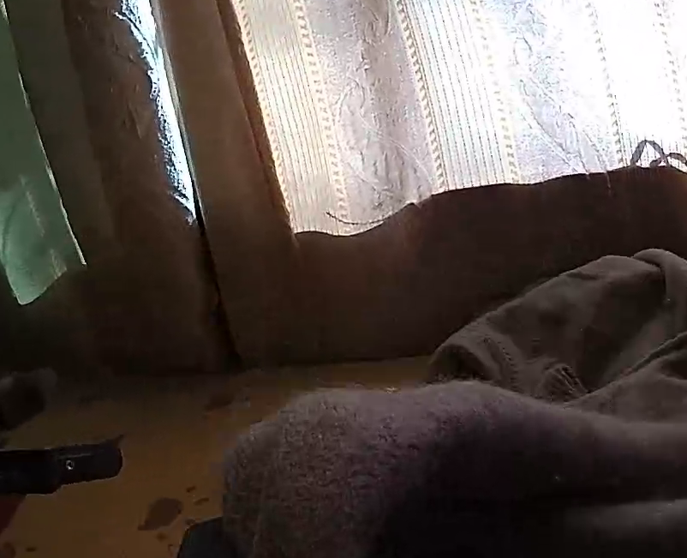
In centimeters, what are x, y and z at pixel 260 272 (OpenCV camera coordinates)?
(-8.7, -0.8, 55.7)

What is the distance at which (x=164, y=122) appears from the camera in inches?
19.43

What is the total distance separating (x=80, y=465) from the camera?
221 millimetres

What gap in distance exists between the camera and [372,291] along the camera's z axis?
1.781 ft

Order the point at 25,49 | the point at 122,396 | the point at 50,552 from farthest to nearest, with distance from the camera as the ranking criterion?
the point at 122,396 → the point at 25,49 → the point at 50,552

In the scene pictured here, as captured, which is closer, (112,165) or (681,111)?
(681,111)

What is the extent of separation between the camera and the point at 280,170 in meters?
0.511

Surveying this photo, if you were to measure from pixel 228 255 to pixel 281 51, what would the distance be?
0.221 meters

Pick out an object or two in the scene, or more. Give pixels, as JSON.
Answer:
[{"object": "unfolded brown garment", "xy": [578, 447]}]

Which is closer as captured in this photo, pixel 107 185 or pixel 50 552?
pixel 50 552

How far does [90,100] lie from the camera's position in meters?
0.453

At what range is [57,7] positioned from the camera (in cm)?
43.9

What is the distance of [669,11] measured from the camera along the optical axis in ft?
1.216

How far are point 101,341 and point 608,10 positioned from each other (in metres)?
0.744

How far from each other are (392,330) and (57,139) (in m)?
0.427

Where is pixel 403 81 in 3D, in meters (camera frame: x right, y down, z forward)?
(0.058, -0.184, 0.464)

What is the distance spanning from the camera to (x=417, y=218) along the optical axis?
0.513 meters

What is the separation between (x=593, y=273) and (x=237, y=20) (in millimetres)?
383
